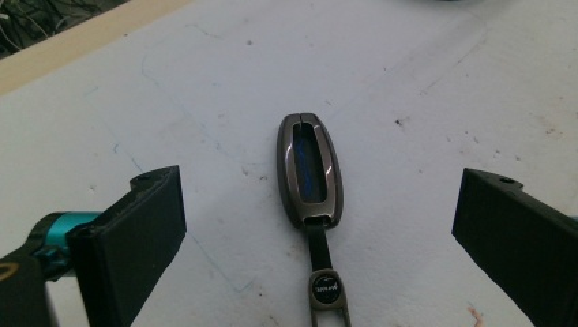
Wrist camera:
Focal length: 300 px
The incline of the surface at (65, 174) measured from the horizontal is 0°.
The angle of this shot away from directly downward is 29°.
